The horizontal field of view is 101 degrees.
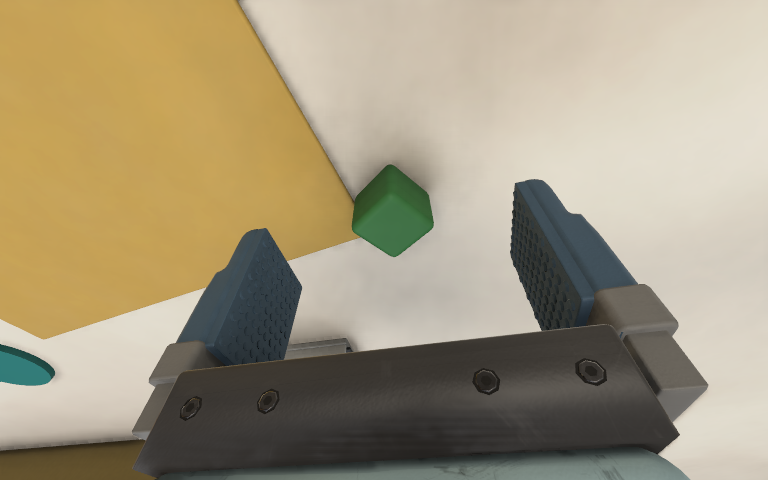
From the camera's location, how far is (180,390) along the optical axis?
0.232 ft

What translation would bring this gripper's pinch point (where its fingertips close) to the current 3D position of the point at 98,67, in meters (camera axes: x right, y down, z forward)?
(-0.134, -0.080, 0.013)

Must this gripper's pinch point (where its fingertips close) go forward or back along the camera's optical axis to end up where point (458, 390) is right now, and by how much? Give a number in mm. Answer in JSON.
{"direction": "back", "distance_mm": 74}

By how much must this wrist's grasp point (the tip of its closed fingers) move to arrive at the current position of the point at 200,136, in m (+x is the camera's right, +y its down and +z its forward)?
(-0.100, -0.055, 0.034)

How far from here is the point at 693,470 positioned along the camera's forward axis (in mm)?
599

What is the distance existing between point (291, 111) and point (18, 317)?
0.322 metres

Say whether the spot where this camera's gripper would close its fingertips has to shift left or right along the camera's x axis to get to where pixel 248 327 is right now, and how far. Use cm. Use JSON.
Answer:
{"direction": "left", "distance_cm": 4.8}

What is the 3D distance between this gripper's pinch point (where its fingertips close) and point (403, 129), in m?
0.069

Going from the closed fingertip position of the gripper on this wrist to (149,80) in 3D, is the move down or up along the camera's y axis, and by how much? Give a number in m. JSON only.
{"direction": "up", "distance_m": 0.075}

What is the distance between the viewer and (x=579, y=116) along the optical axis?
162 millimetres

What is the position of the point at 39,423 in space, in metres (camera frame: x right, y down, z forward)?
(-0.491, 0.262, 0.451)

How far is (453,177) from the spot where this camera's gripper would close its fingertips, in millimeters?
76

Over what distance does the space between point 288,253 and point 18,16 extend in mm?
161

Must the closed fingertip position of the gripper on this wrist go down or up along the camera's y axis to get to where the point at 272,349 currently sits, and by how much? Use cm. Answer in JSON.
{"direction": "down", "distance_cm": 3.9}

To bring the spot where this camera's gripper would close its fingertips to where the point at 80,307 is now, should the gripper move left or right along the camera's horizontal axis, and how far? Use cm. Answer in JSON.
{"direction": "left", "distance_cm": 25.7}

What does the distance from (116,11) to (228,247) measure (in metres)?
0.132

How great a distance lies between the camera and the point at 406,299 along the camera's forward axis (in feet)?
0.857

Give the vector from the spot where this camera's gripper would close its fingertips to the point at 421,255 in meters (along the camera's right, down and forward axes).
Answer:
(0.023, 0.010, 0.096)

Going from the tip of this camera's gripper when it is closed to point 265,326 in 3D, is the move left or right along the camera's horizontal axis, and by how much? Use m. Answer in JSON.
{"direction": "left", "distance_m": 0.046}

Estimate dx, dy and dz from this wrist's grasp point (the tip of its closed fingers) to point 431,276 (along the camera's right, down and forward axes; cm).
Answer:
(3.3, 2.7, 11.1)
